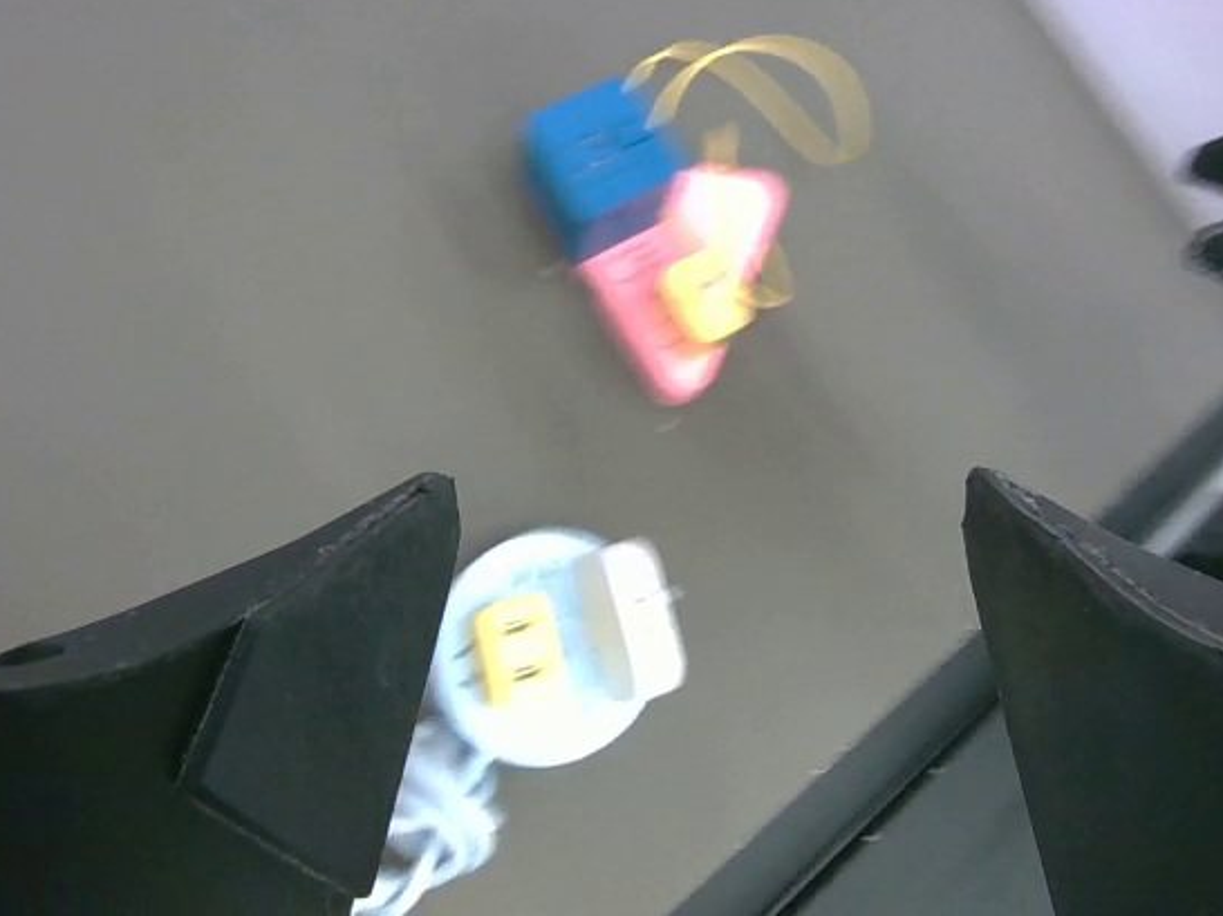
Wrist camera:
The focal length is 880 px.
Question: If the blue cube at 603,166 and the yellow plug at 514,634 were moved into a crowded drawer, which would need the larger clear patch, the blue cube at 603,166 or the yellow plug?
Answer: the blue cube

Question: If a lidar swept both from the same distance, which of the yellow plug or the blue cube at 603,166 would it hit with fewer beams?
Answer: the yellow plug

